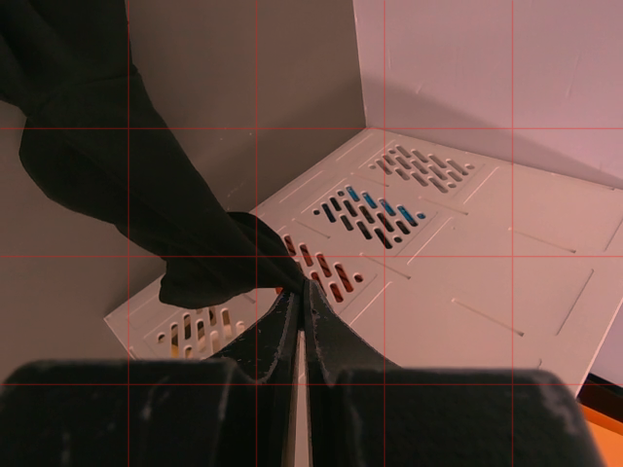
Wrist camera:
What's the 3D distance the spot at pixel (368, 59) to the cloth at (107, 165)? 28.7 centimeters
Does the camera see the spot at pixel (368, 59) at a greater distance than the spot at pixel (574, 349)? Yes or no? yes
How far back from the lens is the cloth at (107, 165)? 18.2 centimeters
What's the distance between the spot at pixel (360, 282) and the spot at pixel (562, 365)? 12.5 centimeters
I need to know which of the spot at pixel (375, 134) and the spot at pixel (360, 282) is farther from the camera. the spot at pixel (375, 134)
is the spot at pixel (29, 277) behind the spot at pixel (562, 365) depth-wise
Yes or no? yes
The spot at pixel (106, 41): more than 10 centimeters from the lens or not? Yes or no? yes
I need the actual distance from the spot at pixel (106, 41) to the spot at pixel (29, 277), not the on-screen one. 15.5 centimeters
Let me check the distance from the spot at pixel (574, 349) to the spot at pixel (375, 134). 28.3 centimeters
